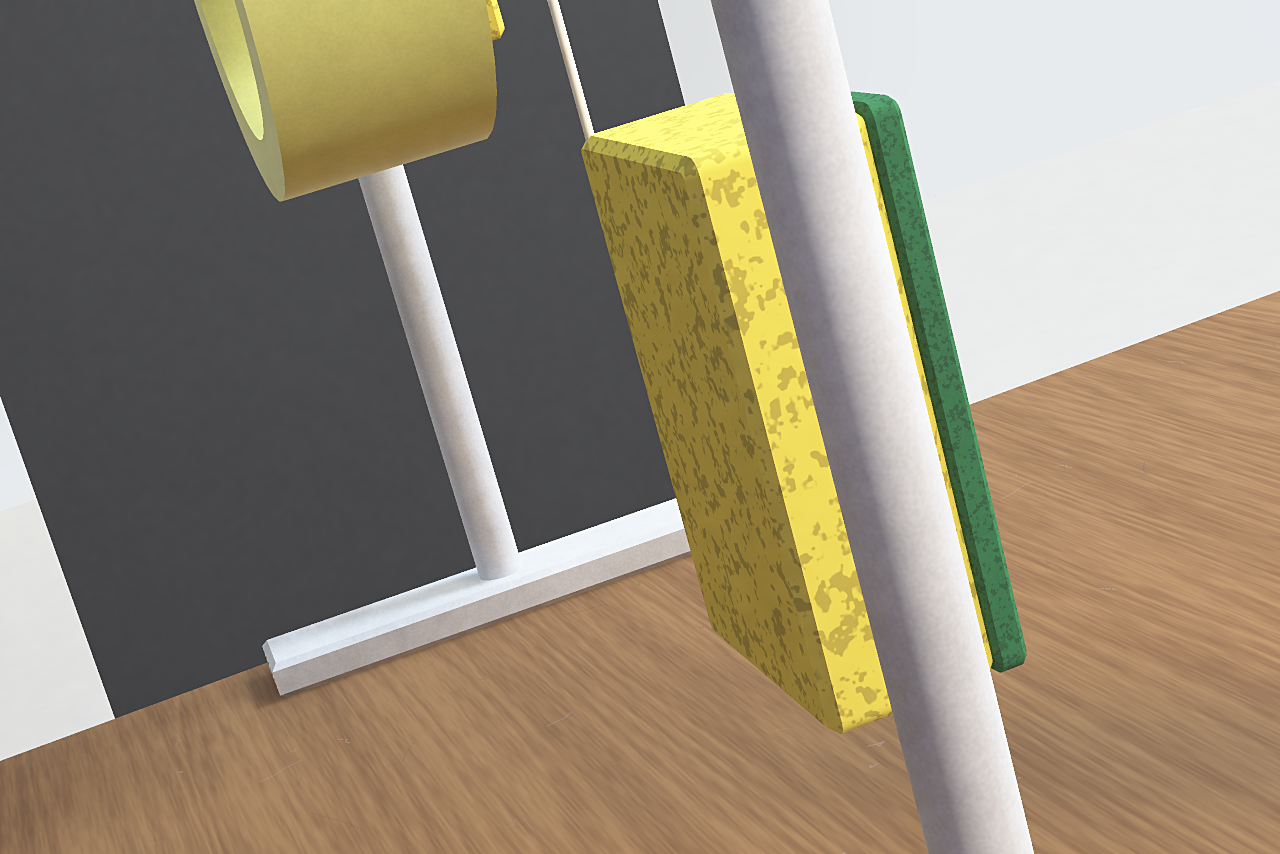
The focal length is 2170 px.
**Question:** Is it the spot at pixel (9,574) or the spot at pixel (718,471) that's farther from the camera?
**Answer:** The spot at pixel (9,574)

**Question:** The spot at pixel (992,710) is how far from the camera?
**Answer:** 1.0 feet

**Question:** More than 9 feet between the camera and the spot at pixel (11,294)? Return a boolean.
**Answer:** False

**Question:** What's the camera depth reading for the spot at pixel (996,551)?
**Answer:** 1.2 feet

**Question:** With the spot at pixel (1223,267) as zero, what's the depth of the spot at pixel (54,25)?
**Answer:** -7.5 feet

